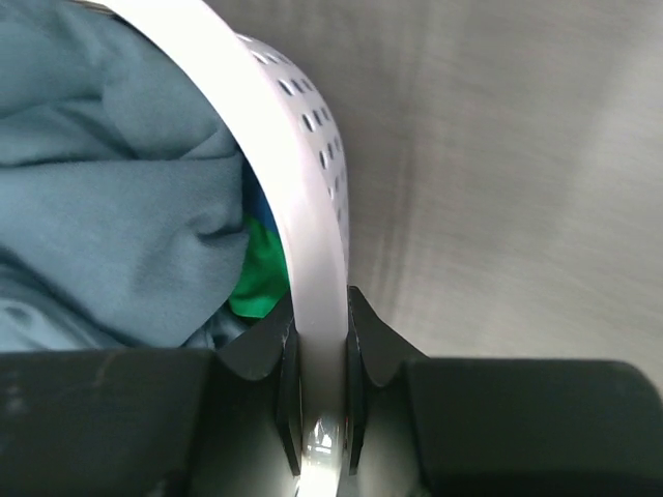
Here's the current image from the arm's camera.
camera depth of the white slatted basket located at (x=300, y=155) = 3.1 inches
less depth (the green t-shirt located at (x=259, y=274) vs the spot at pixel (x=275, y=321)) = The spot at pixel (x=275, y=321)
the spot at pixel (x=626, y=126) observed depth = 4.9 inches
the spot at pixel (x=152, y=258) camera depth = 5.0 inches
